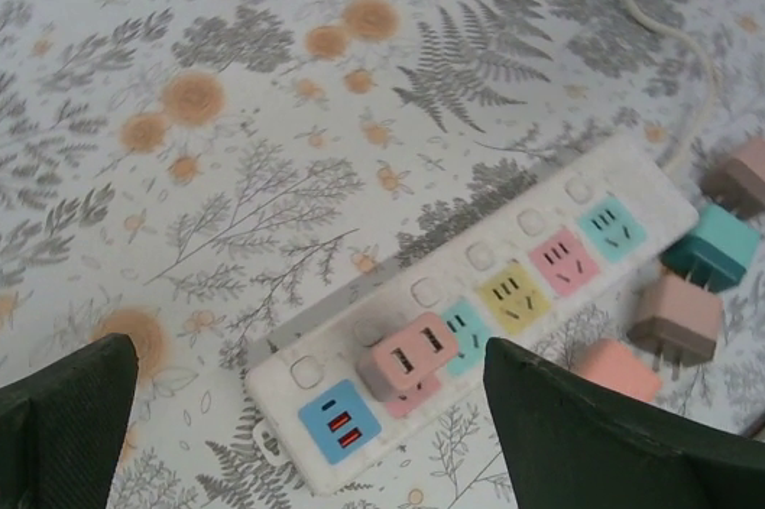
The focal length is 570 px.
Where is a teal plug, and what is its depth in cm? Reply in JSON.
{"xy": [715, 256], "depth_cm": 35.7}
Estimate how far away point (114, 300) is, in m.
0.341
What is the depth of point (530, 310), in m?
0.331
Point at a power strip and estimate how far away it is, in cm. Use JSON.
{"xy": [515, 275], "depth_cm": 33.7}
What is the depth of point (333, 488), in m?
0.293
